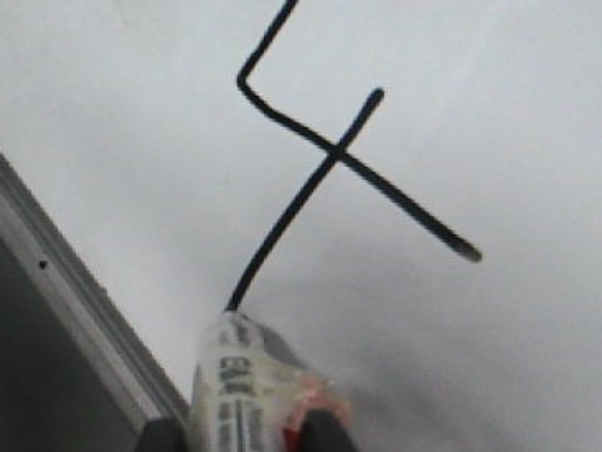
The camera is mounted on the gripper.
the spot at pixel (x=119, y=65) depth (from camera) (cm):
21.6
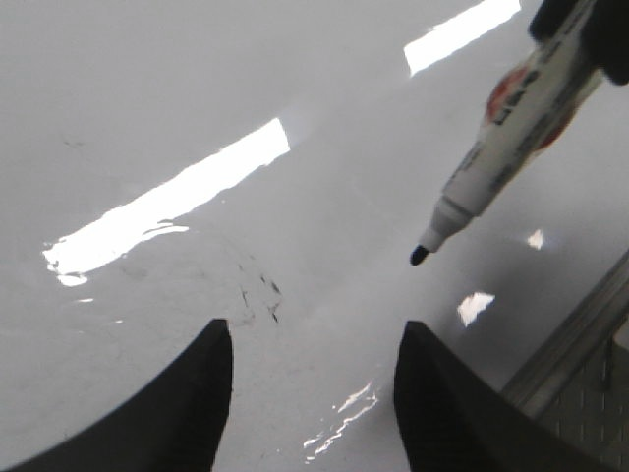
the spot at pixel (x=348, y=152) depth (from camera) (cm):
28.2
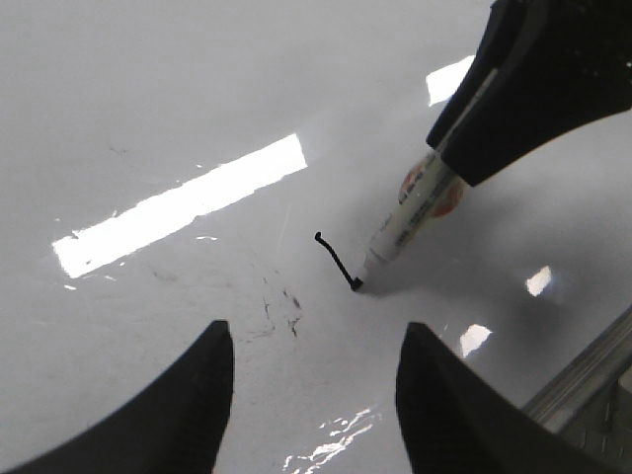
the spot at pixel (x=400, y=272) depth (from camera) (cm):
26.9
